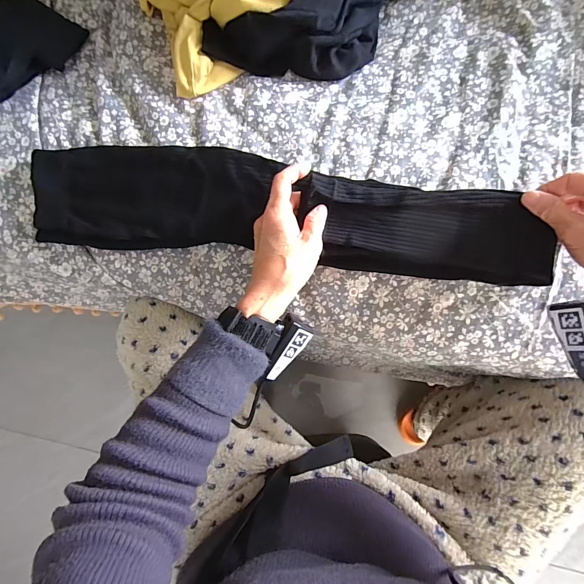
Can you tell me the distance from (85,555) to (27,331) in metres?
1.221

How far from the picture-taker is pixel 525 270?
0.338 m

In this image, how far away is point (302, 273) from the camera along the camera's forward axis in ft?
1.060

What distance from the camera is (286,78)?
42.9 centimetres

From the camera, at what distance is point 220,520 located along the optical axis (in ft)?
1.340

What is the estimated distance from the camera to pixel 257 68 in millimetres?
424

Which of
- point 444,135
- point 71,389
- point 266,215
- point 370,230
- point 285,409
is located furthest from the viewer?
point 71,389

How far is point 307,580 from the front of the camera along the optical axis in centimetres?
25.0

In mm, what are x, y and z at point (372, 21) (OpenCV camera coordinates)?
(104, -350, 436)

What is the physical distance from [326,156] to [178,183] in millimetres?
176

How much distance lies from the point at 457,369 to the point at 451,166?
0.292 m

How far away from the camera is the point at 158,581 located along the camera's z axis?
0.233m

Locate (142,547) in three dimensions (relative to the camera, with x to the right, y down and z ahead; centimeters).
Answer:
(-10.1, 17.4, 22.8)

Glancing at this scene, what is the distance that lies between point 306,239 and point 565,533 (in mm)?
438

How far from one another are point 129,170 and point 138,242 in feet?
0.267

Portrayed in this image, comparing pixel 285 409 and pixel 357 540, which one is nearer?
pixel 357 540

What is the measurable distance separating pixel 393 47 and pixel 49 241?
1.667 feet

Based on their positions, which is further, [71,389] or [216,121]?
[71,389]

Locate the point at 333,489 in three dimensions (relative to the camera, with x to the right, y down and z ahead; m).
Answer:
(0.050, 0.235, 0.401)

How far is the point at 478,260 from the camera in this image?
34.8 centimetres

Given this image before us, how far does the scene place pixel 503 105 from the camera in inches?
15.59

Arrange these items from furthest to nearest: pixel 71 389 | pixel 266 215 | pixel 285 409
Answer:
pixel 71 389
pixel 285 409
pixel 266 215

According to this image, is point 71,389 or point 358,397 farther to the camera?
point 71,389
